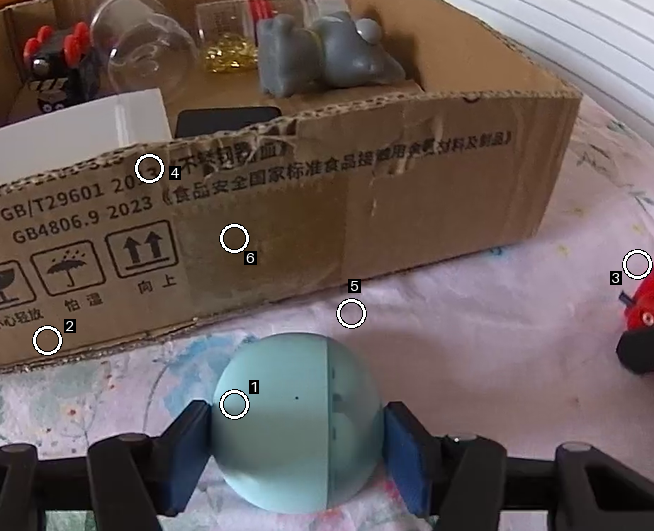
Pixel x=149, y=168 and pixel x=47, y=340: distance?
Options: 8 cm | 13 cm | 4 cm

8 cm

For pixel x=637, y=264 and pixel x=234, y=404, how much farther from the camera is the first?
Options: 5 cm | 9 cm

9 cm

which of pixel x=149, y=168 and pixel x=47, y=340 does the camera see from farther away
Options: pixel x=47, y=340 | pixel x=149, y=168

pixel x=47, y=340

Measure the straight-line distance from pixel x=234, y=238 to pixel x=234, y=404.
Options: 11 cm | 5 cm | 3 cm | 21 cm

5 cm

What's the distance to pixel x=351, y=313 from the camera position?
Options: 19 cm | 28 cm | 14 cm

19 cm

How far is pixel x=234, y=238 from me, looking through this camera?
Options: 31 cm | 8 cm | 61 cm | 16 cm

16 cm

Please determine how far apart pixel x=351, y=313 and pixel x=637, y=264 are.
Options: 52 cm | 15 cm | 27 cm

15 cm

